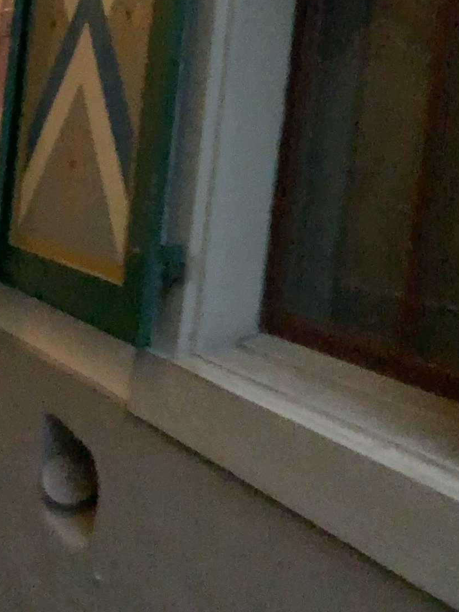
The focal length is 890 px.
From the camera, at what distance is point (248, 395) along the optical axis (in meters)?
1.76

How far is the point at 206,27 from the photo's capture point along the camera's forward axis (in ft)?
6.25

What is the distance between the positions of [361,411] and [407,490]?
0.25m

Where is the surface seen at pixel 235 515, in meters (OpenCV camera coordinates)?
(0.01, 0.41, 1.79)

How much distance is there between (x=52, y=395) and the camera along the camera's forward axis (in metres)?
2.58

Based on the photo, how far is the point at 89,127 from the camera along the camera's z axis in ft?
7.31

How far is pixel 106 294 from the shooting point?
217 cm

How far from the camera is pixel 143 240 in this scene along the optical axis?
1.97 m

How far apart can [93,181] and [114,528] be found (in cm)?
85

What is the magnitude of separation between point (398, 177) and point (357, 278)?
0.24 m

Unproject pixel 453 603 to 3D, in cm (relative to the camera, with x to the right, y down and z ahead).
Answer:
(33, 43, 134)

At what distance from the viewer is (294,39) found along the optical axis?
2.08 meters

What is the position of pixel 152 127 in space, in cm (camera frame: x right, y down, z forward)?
(-17, -40, 197)

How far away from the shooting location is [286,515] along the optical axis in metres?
1.66

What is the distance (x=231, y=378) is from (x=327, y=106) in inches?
28.5

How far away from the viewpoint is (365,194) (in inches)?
73.8
